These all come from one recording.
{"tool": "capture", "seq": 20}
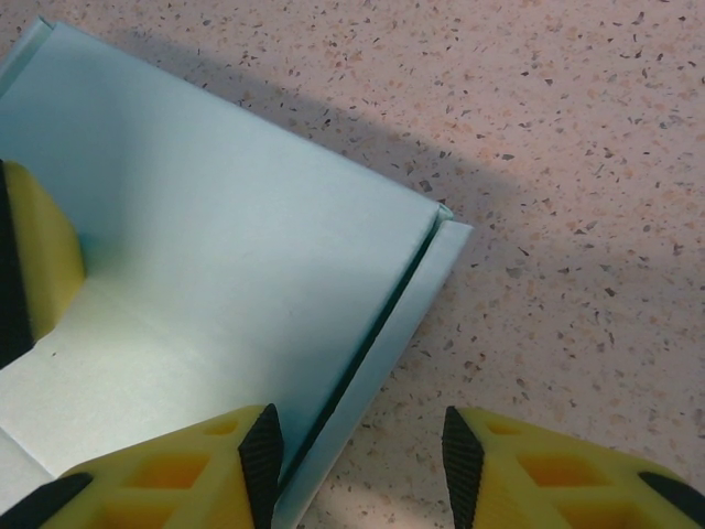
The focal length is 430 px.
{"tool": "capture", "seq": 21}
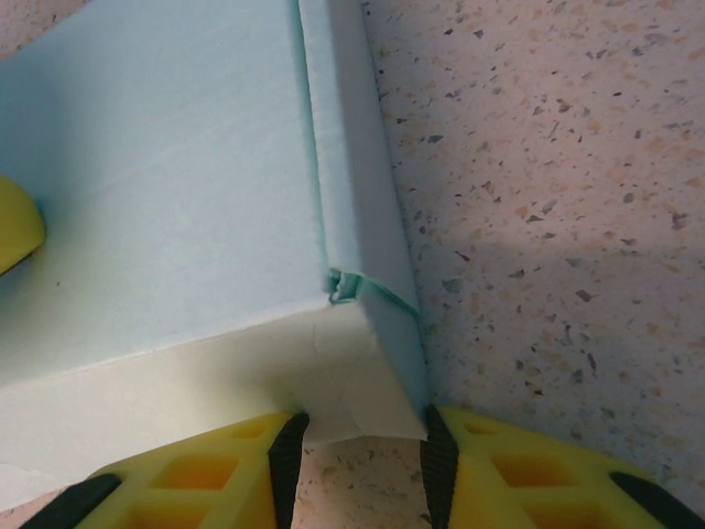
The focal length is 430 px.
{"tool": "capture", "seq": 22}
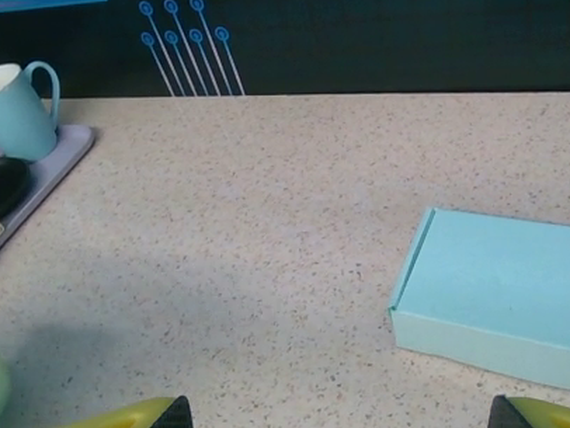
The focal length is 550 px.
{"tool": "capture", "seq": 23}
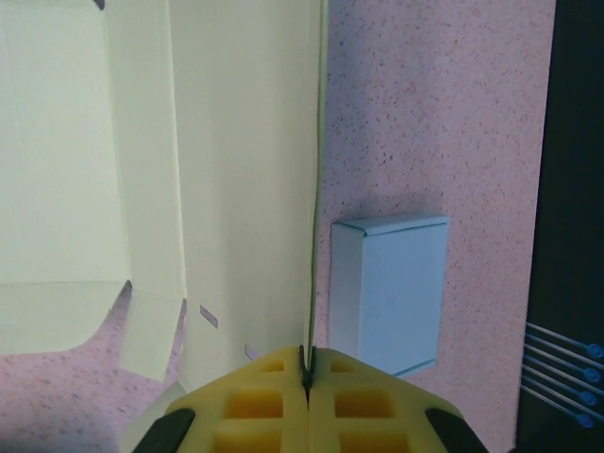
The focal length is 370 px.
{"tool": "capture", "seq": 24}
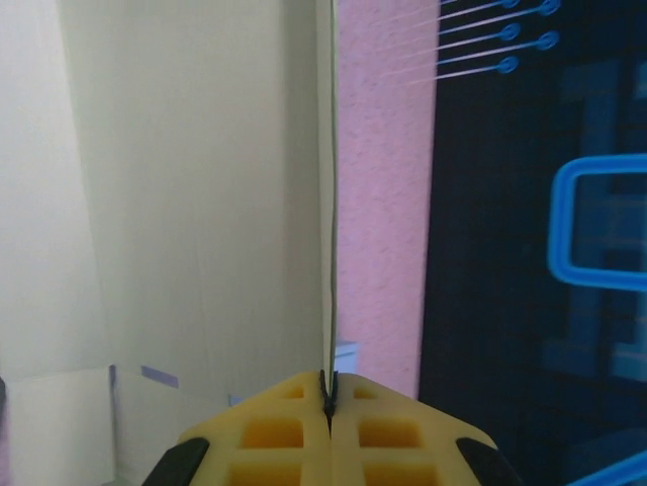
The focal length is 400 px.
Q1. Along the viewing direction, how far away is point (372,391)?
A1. approx. 7.8 cm

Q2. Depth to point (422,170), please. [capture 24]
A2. approx. 48.2 cm

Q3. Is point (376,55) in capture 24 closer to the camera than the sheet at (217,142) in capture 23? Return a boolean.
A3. false

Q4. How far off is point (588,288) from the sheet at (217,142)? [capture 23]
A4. approx. 52.0 cm

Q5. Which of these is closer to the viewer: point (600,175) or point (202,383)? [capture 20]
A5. point (202,383)

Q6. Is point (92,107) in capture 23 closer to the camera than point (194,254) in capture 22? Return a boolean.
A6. true

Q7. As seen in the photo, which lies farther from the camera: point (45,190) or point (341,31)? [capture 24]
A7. point (341,31)

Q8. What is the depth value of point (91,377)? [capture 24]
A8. approx. 16.6 cm

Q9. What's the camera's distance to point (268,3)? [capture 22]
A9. approx. 61.2 cm

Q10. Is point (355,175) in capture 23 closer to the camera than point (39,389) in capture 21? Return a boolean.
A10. false

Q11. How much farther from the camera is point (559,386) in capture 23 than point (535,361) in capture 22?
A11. 18.4 cm

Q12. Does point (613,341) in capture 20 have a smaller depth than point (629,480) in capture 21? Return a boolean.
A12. false

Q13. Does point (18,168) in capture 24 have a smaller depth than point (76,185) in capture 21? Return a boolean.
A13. false

